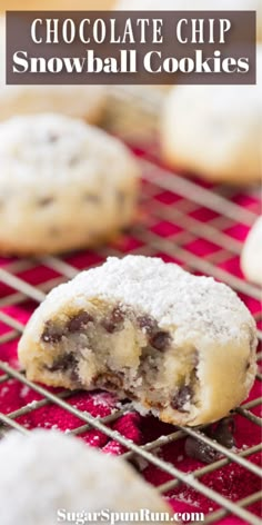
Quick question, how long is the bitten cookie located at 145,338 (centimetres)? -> 4.1
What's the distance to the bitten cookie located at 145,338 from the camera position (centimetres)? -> 29.5
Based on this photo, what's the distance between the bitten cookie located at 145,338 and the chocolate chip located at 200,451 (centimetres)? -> 2.2
